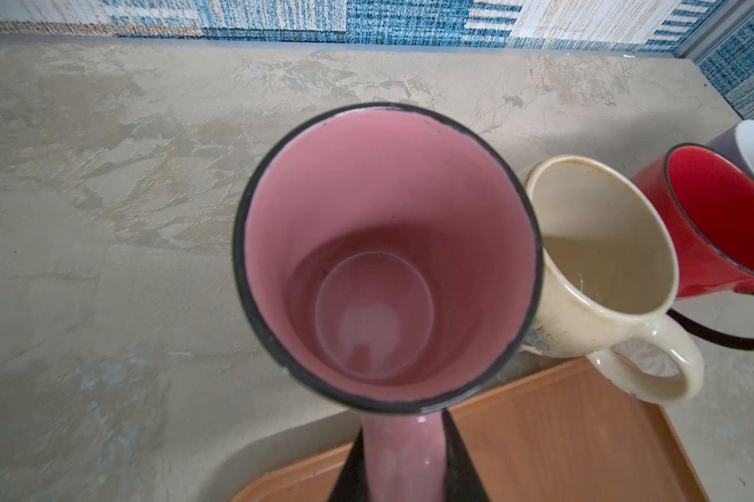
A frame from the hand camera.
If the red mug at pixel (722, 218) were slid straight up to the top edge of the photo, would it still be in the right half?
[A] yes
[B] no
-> A
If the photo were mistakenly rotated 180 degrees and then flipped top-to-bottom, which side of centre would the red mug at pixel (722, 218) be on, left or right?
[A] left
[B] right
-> A
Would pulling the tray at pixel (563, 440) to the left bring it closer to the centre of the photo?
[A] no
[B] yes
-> B
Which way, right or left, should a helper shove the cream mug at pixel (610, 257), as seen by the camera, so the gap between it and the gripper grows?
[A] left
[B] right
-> B
